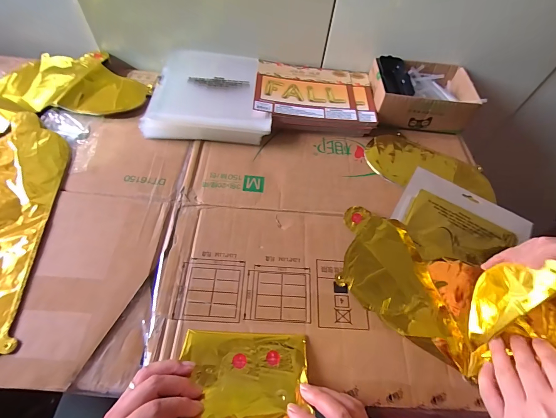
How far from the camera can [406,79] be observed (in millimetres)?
588

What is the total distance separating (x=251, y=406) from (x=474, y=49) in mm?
790

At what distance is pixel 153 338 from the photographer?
0.352m

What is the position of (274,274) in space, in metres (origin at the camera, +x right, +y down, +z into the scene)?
(-0.004, 0.090, 0.405)

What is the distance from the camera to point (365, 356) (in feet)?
1.174

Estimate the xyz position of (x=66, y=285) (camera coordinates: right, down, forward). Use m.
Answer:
(-0.270, 0.097, 0.376)

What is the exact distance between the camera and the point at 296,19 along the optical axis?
2.029ft

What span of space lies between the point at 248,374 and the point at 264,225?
19.5 centimetres

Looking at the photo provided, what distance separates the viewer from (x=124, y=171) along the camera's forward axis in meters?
0.485

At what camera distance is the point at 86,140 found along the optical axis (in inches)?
20.35

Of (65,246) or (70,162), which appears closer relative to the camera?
(65,246)

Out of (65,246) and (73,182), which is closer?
(65,246)

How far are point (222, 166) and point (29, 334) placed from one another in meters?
0.333

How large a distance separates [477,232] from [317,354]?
0.309 meters

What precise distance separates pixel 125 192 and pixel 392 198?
42.7cm

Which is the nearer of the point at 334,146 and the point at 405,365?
the point at 405,365

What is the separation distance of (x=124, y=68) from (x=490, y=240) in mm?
775

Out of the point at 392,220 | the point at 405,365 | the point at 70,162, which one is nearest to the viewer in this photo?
the point at 405,365

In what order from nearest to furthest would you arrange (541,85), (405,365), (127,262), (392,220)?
1. (405,365)
2. (127,262)
3. (392,220)
4. (541,85)

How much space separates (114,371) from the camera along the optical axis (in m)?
0.334

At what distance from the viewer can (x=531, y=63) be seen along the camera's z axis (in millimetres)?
617

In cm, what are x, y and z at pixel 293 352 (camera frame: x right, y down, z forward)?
(1.9, 16.8, 34.6)

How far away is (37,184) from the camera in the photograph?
461 millimetres
